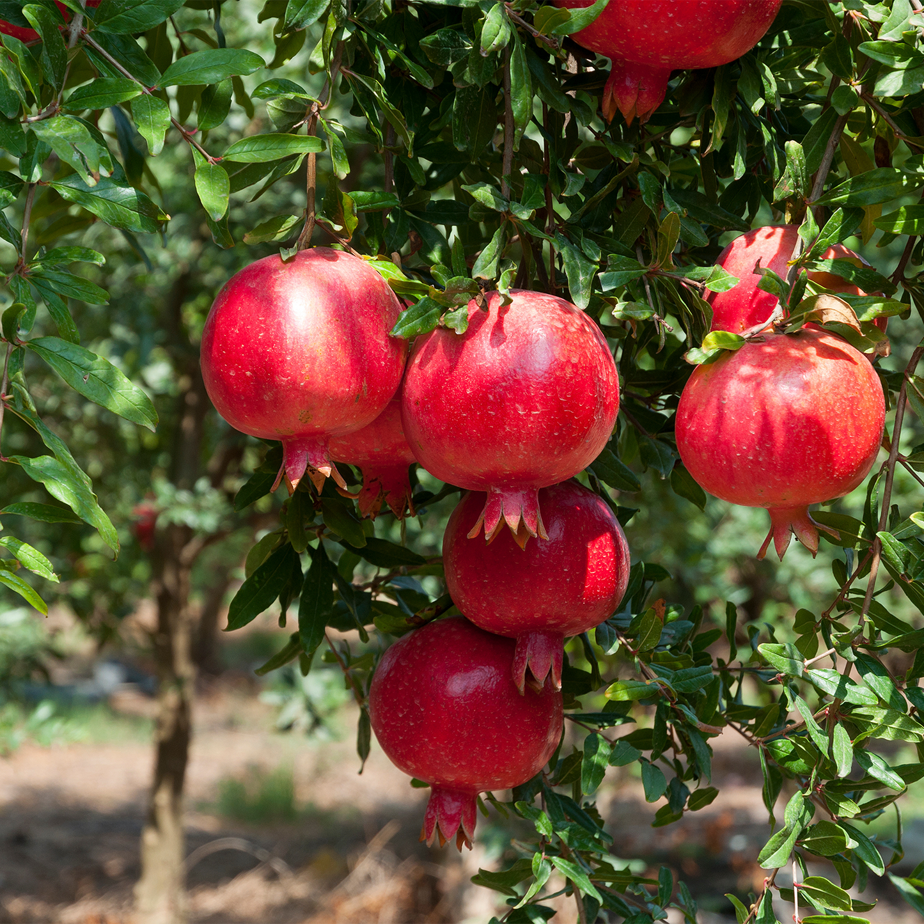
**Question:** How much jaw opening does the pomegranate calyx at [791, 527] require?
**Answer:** Looks like 0.030 m.

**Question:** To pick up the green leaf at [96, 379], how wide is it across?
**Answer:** Roughly 0.019 m.

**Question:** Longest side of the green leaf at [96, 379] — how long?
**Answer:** Around 0.063 m, longest side.

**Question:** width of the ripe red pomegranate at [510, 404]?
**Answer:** Close to 0.086 m.

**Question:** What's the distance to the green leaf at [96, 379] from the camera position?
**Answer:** It's about 0.623 m away.

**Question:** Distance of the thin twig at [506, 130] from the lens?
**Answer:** Roughly 0.633 m.

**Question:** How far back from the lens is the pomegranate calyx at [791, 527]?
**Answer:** The depth is 0.633 m.

